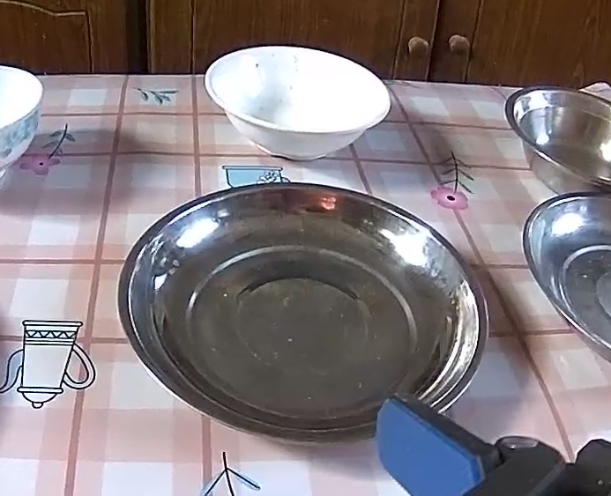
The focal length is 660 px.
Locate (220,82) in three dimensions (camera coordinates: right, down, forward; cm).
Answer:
(-6.9, -14.0, 54.0)

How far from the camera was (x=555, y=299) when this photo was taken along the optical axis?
1.351 ft

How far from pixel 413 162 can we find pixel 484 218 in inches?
3.37

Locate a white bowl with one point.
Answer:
(294,113)

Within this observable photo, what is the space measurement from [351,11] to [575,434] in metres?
0.612

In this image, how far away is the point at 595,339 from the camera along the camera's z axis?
15.13 inches

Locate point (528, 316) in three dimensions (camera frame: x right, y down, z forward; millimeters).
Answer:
(153, 45, 429)

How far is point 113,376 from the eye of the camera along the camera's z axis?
34.6 centimetres

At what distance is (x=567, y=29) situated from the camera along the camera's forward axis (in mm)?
849

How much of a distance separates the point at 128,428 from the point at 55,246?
160 millimetres

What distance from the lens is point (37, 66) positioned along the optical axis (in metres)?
0.788

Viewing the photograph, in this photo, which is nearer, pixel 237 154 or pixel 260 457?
pixel 260 457

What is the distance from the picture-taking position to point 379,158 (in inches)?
22.24

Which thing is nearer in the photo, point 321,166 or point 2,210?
point 2,210

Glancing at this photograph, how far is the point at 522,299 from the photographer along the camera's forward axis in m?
0.440

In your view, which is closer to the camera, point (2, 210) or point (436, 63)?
point (2, 210)

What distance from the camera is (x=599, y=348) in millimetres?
390

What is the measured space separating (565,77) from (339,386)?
0.727 meters
